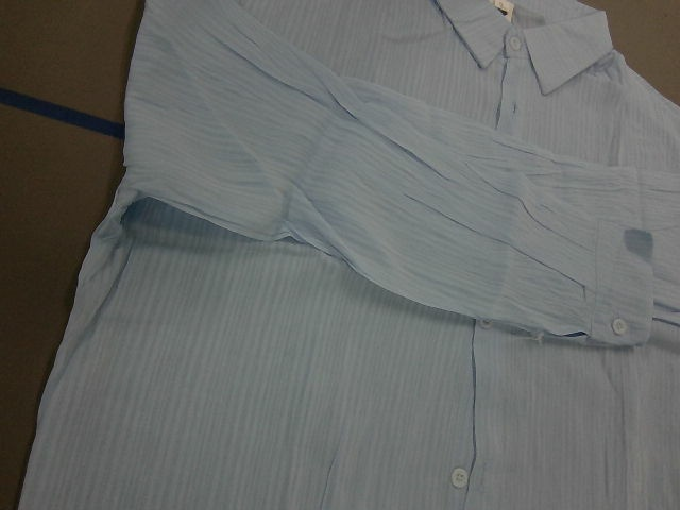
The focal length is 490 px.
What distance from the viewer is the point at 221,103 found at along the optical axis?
1.122ft

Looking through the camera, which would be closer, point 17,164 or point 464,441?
point 17,164

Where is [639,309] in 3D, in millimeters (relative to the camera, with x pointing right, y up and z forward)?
(249, -43, 412)

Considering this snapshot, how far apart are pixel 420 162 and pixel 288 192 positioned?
0.108 m

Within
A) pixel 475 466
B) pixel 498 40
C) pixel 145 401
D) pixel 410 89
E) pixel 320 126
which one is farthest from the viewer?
pixel 498 40

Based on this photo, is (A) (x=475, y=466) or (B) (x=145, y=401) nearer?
(B) (x=145, y=401)

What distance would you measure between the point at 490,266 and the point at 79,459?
11.65 inches

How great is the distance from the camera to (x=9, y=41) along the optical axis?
30.7 centimetres

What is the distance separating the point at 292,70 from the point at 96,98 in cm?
13.6

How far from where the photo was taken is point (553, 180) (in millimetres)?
420

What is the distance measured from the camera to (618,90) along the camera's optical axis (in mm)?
468

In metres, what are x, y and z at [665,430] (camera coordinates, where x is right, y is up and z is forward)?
(0.260, -0.139, 0.394)

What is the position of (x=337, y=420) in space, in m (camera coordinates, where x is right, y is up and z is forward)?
(-0.002, -0.103, 0.313)

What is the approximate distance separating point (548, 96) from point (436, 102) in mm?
120

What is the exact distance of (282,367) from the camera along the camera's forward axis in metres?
0.311

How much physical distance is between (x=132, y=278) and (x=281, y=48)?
20.0cm

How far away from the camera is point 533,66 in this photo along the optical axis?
44.5 cm

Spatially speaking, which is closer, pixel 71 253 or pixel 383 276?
pixel 71 253

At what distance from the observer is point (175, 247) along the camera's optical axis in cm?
30.9

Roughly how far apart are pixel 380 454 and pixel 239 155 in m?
0.218

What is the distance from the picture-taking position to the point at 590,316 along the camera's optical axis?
1.294 ft

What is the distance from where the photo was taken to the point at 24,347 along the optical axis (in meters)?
0.270

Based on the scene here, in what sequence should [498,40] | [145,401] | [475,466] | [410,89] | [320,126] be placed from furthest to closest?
[498,40] > [410,89] > [320,126] > [475,466] > [145,401]
